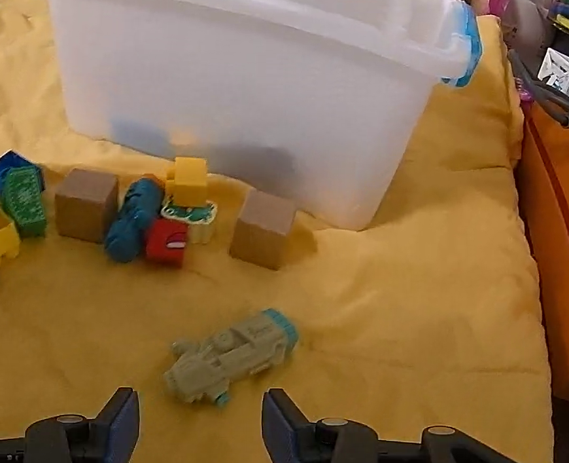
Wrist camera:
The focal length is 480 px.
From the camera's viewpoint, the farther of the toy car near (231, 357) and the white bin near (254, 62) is the white bin.
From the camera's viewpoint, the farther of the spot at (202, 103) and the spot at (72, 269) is the spot at (202, 103).
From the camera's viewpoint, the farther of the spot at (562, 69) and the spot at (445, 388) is the spot at (562, 69).
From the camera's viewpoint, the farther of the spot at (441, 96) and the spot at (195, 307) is the spot at (441, 96).
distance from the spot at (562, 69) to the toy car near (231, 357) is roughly 36 cm
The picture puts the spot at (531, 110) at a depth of 45 cm.
